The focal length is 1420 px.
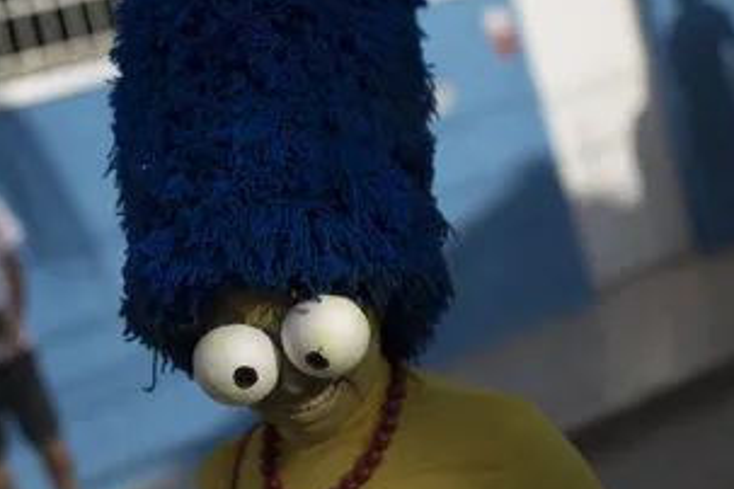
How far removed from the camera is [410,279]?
1.98m

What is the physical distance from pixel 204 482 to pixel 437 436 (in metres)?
0.45

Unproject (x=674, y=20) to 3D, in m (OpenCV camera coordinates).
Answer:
(1.95, -1.42, 8.98)

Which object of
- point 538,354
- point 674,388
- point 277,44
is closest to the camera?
point 277,44

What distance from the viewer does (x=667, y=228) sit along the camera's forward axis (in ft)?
29.6

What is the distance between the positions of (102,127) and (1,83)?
0.53 metres

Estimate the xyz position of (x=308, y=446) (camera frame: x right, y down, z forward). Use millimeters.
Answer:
(-82, 283, 2015)

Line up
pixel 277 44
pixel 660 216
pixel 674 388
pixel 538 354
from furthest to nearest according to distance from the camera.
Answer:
pixel 660 216 > pixel 538 354 > pixel 674 388 > pixel 277 44

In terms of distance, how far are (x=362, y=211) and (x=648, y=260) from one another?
24.0 feet

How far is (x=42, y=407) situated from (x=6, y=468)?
12.1 inches

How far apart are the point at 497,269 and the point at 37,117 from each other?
2758 millimetres

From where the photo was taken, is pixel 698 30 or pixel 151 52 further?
pixel 698 30

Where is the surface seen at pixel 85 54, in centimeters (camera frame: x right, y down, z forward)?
(-141, -95, 704)

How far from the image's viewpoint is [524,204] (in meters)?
8.13

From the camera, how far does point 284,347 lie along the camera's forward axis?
1852 millimetres

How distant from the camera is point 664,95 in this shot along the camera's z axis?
352 inches

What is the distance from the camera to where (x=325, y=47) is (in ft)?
6.15

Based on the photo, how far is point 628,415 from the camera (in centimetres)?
622

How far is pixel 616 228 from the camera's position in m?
8.74

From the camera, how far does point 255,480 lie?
2.08 m

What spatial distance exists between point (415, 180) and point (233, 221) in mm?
302

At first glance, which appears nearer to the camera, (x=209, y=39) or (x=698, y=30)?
(x=209, y=39)

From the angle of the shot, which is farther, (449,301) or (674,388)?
(674,388)
